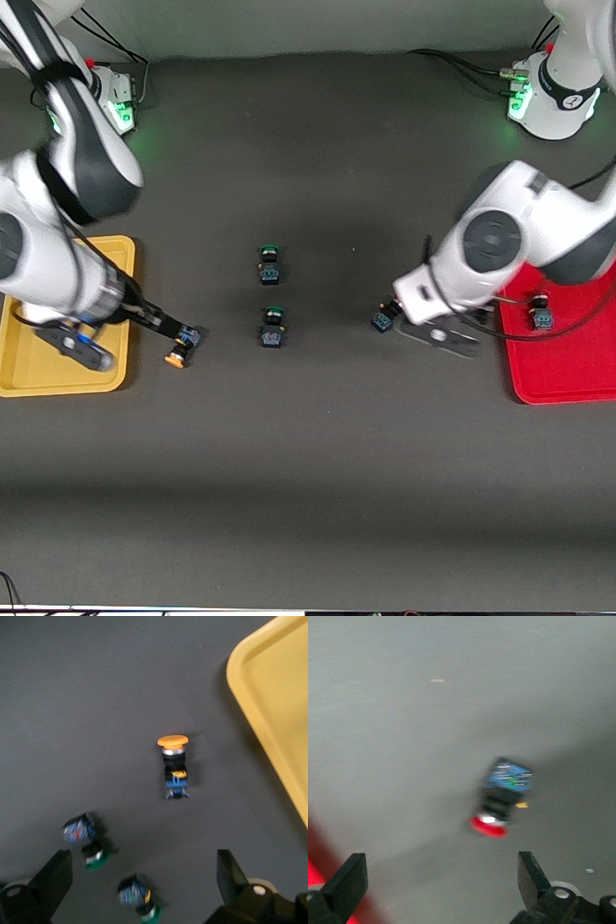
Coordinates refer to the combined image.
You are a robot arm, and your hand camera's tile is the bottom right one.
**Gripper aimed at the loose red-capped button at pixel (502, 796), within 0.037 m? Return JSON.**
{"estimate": false}

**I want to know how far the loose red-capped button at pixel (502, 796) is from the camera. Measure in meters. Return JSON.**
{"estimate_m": 0.266}

